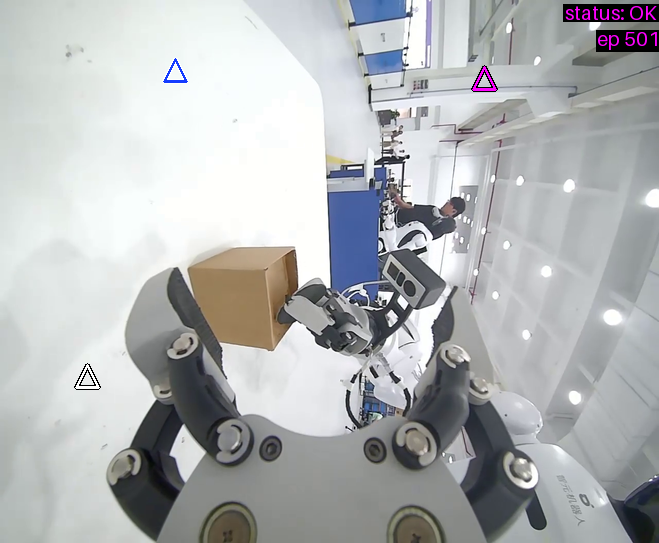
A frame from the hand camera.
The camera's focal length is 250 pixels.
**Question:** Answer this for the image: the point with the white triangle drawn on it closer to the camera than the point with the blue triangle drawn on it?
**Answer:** yes

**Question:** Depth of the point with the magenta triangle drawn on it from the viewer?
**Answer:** approx. 462.2 cm

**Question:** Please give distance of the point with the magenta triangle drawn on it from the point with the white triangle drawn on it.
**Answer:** approx. 696.0 cm

